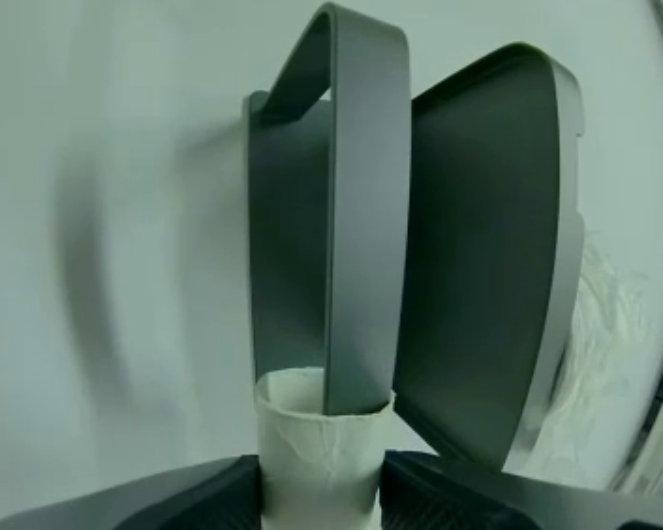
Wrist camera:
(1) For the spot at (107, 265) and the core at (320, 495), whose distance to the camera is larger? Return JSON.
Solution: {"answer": "spot at (107, 265)"}
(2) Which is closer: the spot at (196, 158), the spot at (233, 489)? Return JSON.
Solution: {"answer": "spot at (233, 489)"}
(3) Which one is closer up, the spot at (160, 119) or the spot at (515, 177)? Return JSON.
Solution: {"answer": "spot at (515, 177)"}
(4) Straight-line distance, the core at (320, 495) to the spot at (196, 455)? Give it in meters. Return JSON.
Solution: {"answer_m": 0.104}
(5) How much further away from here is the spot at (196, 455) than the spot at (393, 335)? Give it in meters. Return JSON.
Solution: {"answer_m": 0.058}
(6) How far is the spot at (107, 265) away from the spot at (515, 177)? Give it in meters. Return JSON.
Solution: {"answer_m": 0.168}
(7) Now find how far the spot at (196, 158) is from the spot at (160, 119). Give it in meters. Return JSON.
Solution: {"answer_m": 0.025}
